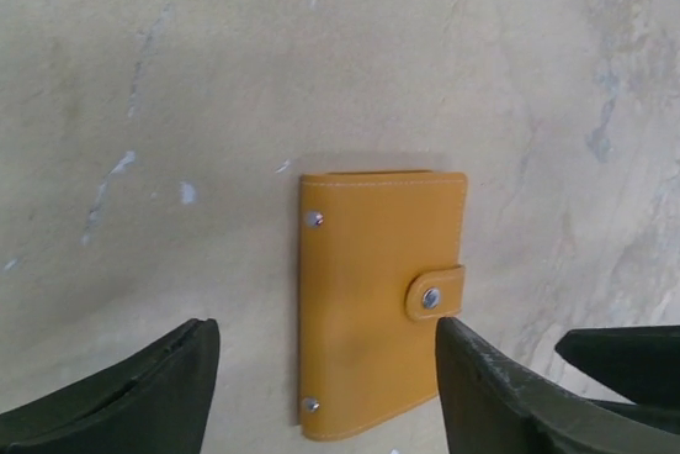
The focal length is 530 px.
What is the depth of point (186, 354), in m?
0.116
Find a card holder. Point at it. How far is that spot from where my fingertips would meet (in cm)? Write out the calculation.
Where the fingertips would meet: pixel (325, 330), depth ≈ 14.8 cm
Card holder: pixel (378, 269), depth ≈ 20.7 cm
Forward = object depth - fingertip depth = 20.7 - 14.8 = 5.9 cm
Right of the fingertips ≈ 1.8 cm
Down from the fingertips ≈ -1.4 cm
Straight-line distance = sqrt(forward^2 + right^2 + down^2) = sqrt(5.9^2 + 1.8^2 + (-1.4)^2) = 6.3 cm
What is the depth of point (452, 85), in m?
0.241
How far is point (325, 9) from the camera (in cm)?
19.2
